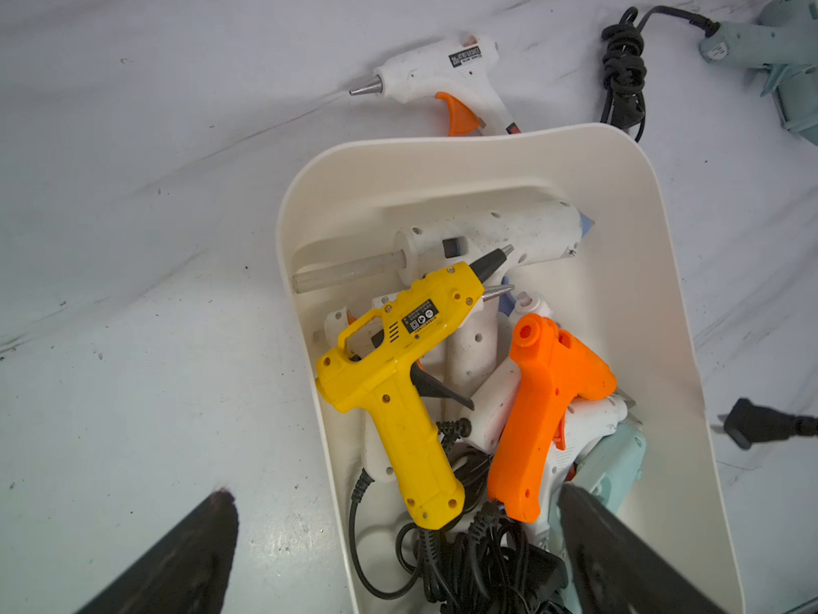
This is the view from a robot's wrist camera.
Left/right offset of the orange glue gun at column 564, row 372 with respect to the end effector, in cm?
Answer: right: 10.8 cm
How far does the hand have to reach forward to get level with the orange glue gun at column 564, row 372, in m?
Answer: about 0.108 m
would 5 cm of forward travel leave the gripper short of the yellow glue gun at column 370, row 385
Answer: yes
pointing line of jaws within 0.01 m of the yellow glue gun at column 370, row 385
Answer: no
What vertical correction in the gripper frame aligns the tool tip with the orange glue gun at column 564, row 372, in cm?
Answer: down: 3.9 cm
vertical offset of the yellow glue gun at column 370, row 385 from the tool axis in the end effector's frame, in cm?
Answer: down: 3.4 cm
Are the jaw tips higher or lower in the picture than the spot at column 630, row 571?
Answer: higher
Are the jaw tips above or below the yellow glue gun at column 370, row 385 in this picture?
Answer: below
